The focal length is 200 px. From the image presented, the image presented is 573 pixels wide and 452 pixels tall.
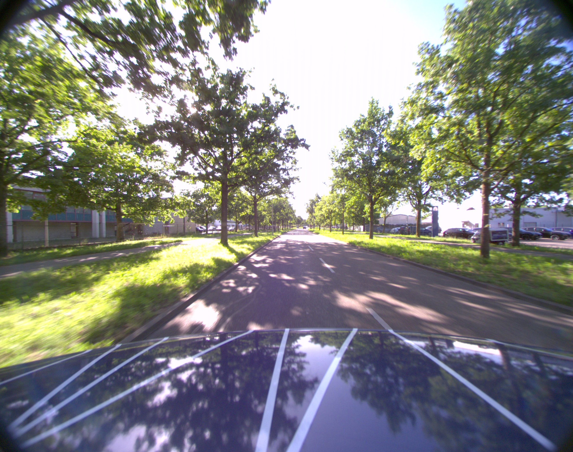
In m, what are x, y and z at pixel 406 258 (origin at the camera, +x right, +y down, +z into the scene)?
(5.53, 1.42, 9.36)

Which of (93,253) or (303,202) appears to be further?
(303,202)

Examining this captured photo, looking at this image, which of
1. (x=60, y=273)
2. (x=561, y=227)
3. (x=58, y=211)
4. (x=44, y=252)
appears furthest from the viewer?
(x=561, y=227)

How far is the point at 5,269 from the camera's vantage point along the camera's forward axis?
7.15m

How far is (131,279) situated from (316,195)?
6315 cm

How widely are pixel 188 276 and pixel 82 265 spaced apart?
5.44 m

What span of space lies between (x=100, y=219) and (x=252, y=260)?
37028mm

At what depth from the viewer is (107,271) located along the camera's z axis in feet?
22.4

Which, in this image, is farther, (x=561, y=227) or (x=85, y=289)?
(x=561, y=227)

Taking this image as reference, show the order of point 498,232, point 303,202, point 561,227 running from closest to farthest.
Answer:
point 498,232 < point 561,227 < point 303,202

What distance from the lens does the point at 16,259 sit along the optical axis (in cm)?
901

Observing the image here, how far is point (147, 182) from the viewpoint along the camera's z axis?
682 inches

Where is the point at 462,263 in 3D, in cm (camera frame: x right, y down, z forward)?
(687, 137, 791)

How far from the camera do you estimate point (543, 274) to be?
613 cm

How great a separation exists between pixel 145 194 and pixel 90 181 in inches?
211

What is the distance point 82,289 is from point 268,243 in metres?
14.3

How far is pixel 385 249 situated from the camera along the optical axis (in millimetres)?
12396

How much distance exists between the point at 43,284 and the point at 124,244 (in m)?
13.3

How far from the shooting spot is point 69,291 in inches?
198

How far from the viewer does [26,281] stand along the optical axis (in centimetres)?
542

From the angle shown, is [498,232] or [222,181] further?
[498,232]

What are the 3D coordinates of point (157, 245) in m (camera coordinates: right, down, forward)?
(-10.00, 1.29, 15.42)

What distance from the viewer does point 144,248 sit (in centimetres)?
1356
